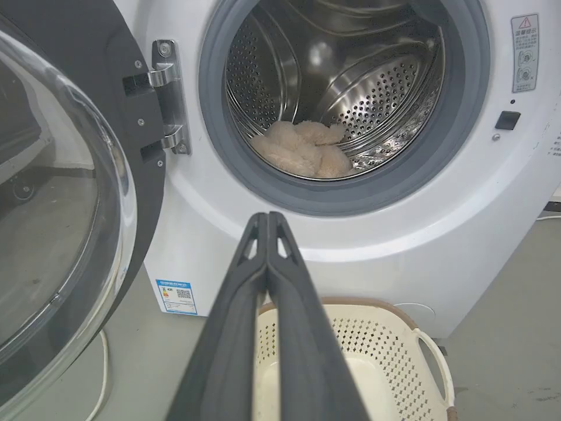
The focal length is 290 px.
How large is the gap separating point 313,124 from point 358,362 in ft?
1.579

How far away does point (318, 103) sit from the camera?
28.13 inches

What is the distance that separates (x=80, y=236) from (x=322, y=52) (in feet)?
2.014

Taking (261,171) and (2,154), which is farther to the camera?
(261,171)

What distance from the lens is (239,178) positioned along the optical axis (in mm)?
416

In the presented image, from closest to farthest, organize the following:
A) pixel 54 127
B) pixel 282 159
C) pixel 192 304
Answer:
pixel 54 127 → pixel 282 159 → pixel 192 304

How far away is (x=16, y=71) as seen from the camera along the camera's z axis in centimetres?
16.0

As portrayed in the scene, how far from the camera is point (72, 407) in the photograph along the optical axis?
0.488 metres

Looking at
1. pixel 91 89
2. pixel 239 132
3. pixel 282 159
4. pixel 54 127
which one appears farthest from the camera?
pixel 282 159

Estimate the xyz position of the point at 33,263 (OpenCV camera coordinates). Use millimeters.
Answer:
(-244, 52, 270)

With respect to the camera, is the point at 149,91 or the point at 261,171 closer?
the point at 149,91

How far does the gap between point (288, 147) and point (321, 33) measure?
306mm

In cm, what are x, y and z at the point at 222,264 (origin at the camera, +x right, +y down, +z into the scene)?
(-10.5, 9.4, 50.1)

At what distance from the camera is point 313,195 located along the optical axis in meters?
0.457

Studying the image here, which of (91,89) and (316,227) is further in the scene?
(316,227)

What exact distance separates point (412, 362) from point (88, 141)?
1.782 feet

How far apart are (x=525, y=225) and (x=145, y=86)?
0.531m

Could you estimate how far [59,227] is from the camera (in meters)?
0.276

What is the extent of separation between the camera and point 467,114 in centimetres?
33.6

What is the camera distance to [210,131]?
1.227ft

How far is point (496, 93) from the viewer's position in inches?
12.66

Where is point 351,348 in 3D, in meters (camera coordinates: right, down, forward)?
(0.138, 0.274, 0.570)

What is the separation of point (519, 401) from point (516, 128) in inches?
20.69
